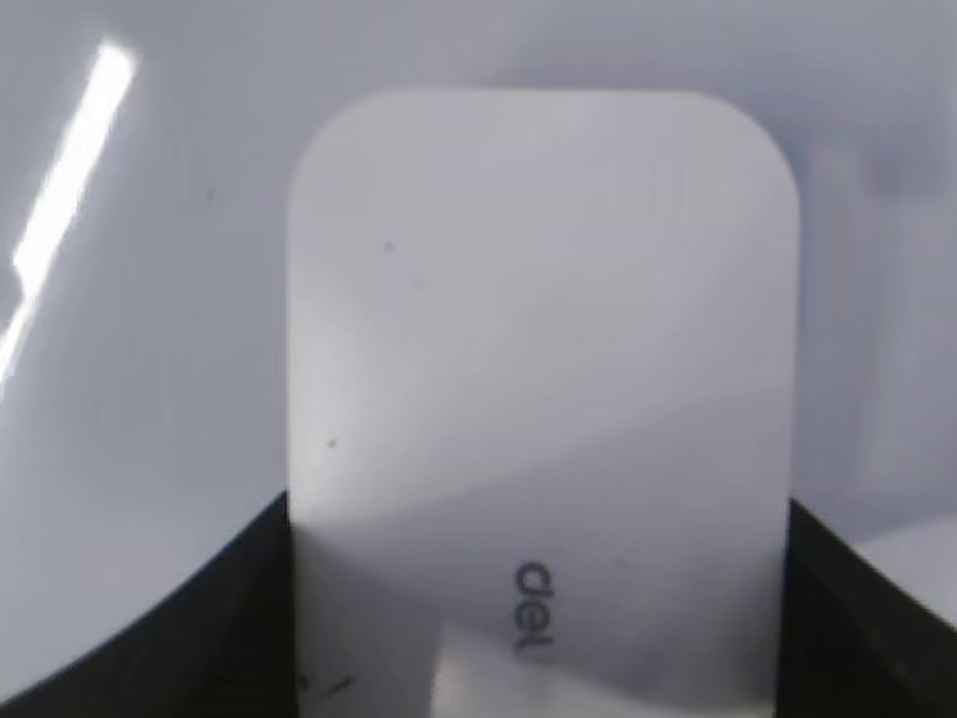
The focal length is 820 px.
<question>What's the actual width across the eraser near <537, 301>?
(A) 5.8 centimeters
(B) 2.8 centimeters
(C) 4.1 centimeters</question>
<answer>(A) 5.8 centimeters</answer>
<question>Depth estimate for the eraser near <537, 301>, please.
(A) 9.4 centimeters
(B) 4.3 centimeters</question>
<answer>(A) 9.4 centimeters</answer>
